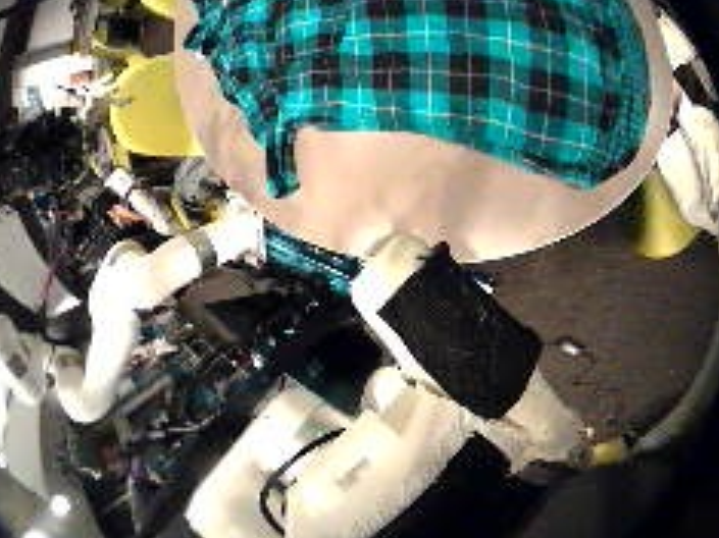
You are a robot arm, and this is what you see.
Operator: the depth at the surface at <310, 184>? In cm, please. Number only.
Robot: 31.8
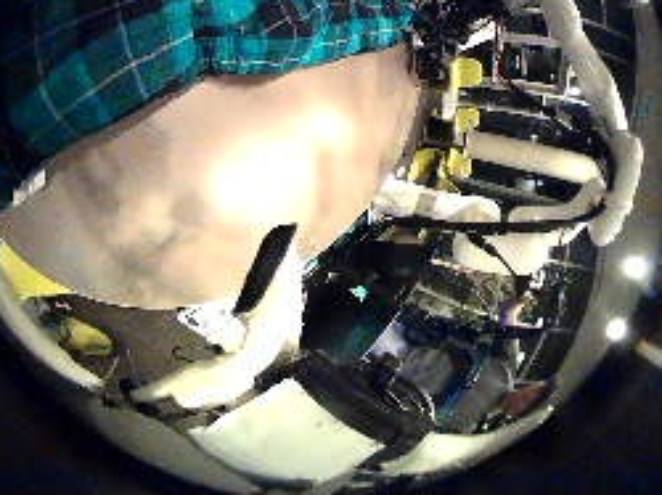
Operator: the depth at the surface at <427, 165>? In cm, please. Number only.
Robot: 275.9
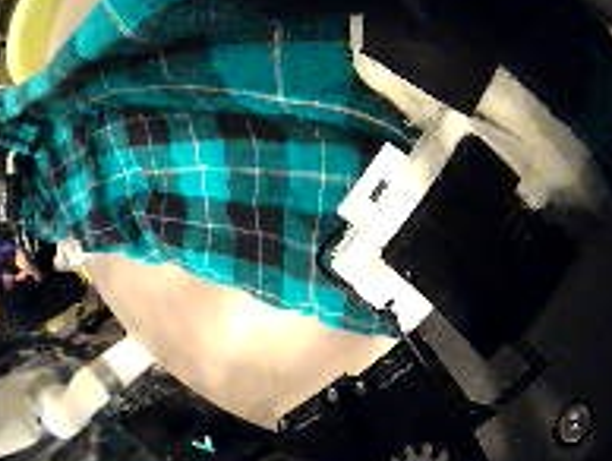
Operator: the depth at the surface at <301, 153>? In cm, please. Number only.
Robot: 15.0
